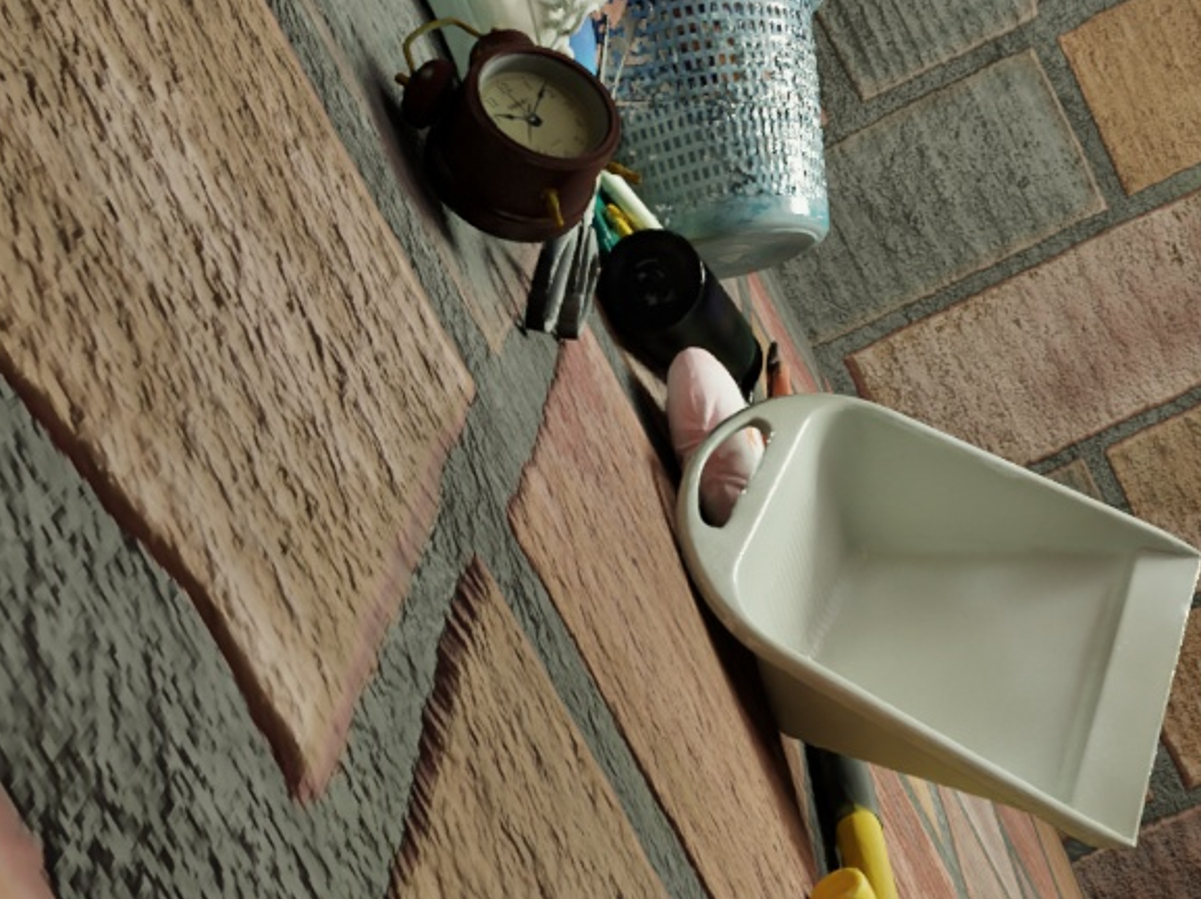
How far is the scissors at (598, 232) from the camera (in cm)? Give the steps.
Edge pixels: (606, 12), (542, 333)
Actual size across the view: about 16.5 cm
Size in the image = sqrt((606 - 542)^2 + (333 - 12)^2) = 327 px
Focal length: about 1910 px
Depth = focal length * actual size / size in the image = 1910 * 16.5 / 327 = 96.4 cm
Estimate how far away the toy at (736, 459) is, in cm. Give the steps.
Edge pixels: (678, 353), (741, 496)
Actual size across the view: about 9.8 cm
Size in the image = sqrt((741 - 678)^2 + (496 - 353)^2) = 156 px
Depth = focal length * actual size / size in the image = 1910 * 9.8 / 156 = 120.0 cm
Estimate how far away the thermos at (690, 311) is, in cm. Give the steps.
Edge pixels: (620, 238), (745, 400)
Actual size across the view: about 13.8 cm
Size in the image = sqrt((745 - 620)^2 + (400 - 238)^2) = 205 px
Depth = focal length * actual size / size in the image = 1910 * 13.8 / 205 = 128.6 cm
